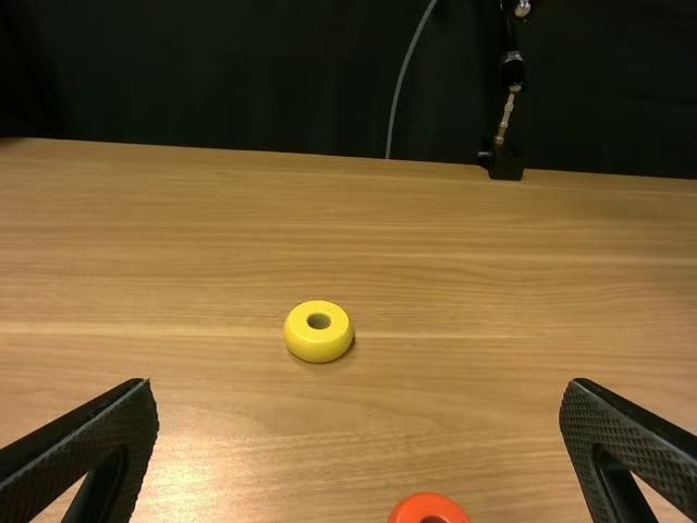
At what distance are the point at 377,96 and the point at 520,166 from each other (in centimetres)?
23.0

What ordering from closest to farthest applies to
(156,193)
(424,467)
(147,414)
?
1. (147,414)
2. (424,467)
3. (156,193)

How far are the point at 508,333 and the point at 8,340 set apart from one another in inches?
13.98

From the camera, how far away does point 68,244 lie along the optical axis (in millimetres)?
375

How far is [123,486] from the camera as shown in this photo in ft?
0.23

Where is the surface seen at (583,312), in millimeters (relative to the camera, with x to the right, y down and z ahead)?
(198, 45, 363)

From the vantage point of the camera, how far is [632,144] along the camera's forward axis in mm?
723

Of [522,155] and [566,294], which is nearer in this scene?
[566,294]

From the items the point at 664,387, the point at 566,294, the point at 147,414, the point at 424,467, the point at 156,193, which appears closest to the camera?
the point at 147,414

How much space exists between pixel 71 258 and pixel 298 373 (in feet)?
0.76

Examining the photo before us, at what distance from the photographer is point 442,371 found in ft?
0.97

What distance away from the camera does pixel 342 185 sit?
52.5cm

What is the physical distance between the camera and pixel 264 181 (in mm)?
516

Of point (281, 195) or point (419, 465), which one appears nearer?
point (419, 465)

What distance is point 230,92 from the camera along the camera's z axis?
618 mm

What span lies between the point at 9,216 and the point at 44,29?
0.32 meters

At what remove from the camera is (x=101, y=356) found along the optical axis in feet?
0.91

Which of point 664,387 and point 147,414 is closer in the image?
point 147,414

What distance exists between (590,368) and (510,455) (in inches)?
4.33

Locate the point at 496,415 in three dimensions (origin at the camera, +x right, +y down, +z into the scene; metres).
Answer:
(0.091, 0.099, 0.268)

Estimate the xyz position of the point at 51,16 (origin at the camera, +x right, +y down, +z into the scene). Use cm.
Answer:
(-39.8, -32.1, 55.9)

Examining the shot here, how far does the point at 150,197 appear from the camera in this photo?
45.7 cm

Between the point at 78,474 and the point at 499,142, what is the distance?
2.081 ft
